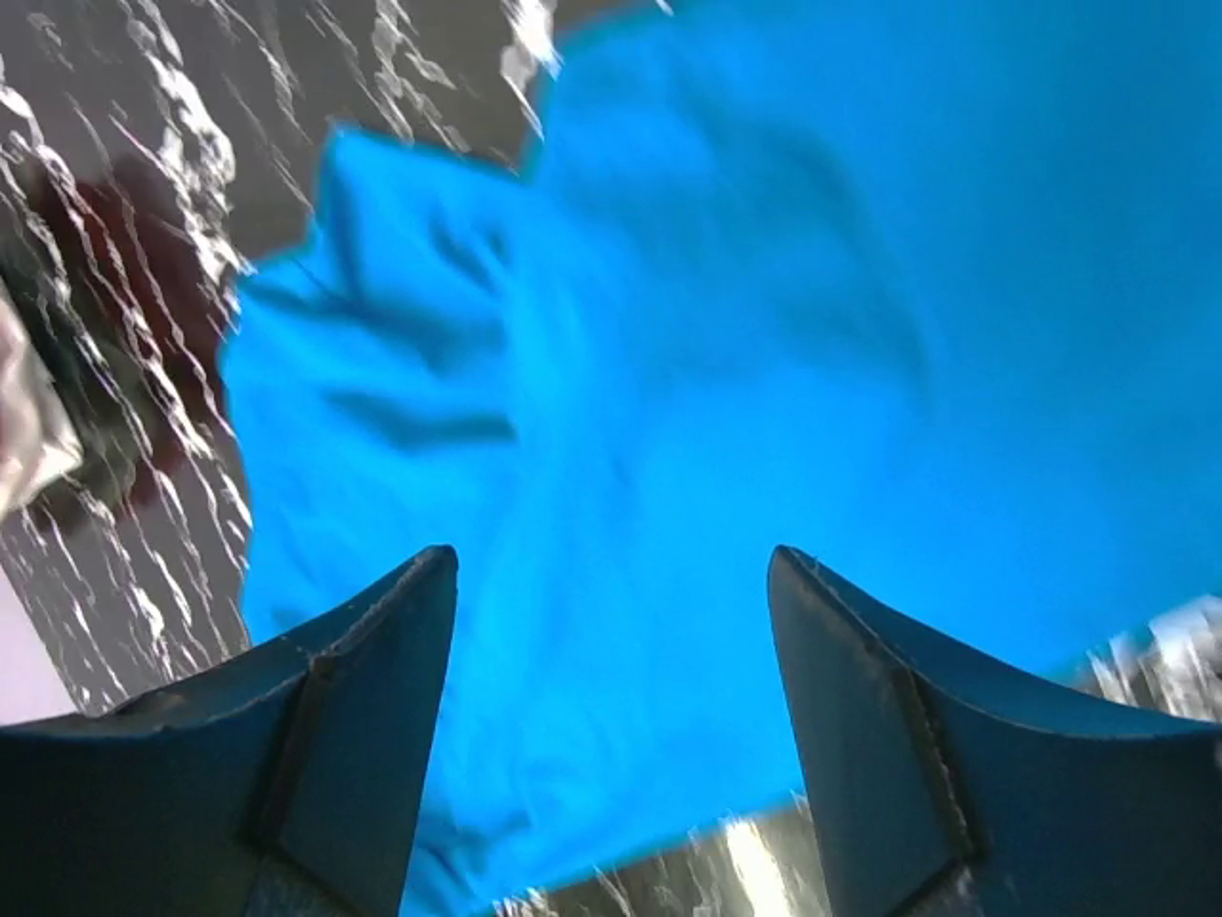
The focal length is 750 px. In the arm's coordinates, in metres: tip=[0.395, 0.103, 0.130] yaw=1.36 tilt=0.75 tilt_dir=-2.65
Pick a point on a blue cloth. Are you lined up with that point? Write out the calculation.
Blue cloth: pixel (846, 281)
Going straight down, the gripper lands at: (795, 427)
Offset right in the image: about 0.013 m
Offset up in the image: about 0.047 m
Image right, in the arm's axes = (cos(yaw), sin(yaw)) = (cos(1.36), sin(1.36)) = (0.209, 0.978)
Image up, in the arm's axes = (-sin(yaw), cos(yaw)) = (-0.978, 0.209)
Move = offset right * image right + offset up * image up = 0.013 * (0.209, 0.978) + 0.047 * (-0.978, 0.209) = (-0.043, 0.023) m
Target = tip + move = (0.395, 0.103) + (-0.043, 0.023) = (0.352, 0.126) m
Length of the move = sqrt((-0.043)^2 + 0.023^2) = 0.049 m
Lined up (within 0.02 m)? 0.049 >= 0.02, so no
